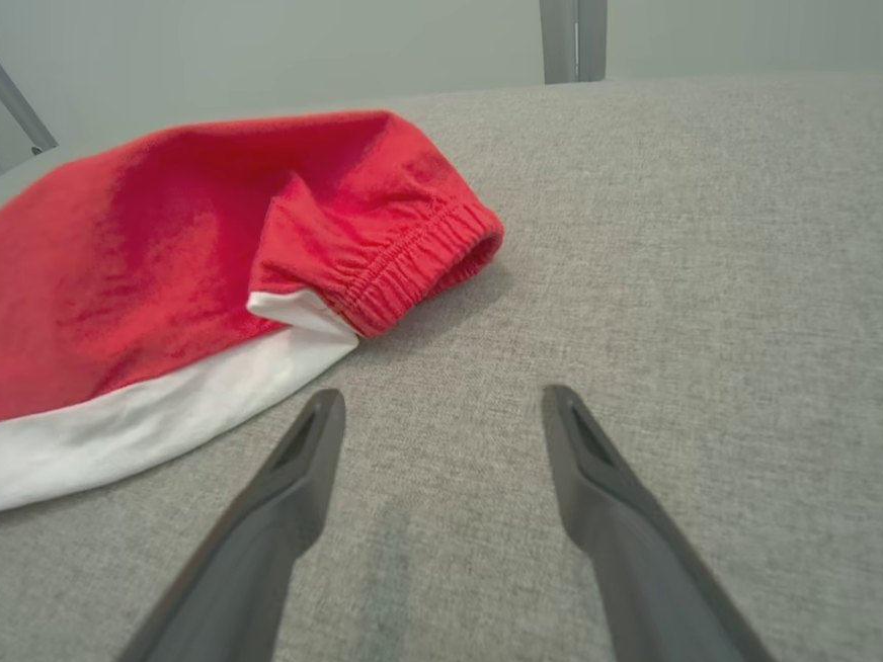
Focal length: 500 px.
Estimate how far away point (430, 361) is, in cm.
15.8
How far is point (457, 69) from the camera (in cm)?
62.6
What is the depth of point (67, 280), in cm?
14.0
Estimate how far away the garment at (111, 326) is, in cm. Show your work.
Actual span ~ 8.9 cm
Edge pixels: (31, 186), (182, 451)
Span in the image = sqrt((182 - 31)**2 + (451 - 186)**2) = 305 px
Depth = focal length * actual span / span in the image = 500 * 8.9 / 305 = 14.6 cm
